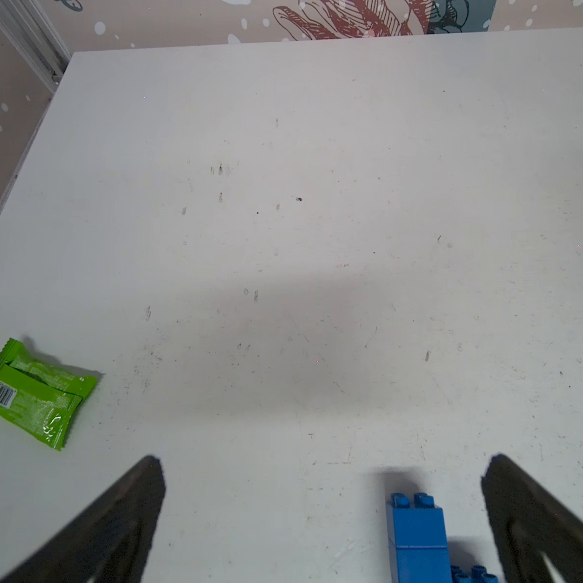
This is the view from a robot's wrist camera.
Input: the 3d offset from hand to the square blue lego brick at x=415, y=521 in hand frame
A: right 5.9 centimetres; down 12.6 centimetres; forward 5.7 centimetres B: left 5.9 centimetres; up 12.6 centimetres; forward 5.7 centimetres C: right 5.9 centimetres; up 12.6 centimetres; forward 5.7 centimetres D: left 5.9 centimetres; down 12.6 centimetres; forward 5.7 centimetres
Output: A
Input: L/R offset to the white barcode label at x=0, y=393 from the tips?
A: left 25.2 centimetres B: right 25.2 centimetres
Output: A
Input: Along the approach direction, how far must the gripper still advance to reach the white barcode label at x=0, y=393?
A: 13.2 centimetres B: 2.5 centimetres C: 4.4 centimetres D: 7.6 centimetres
Output: A
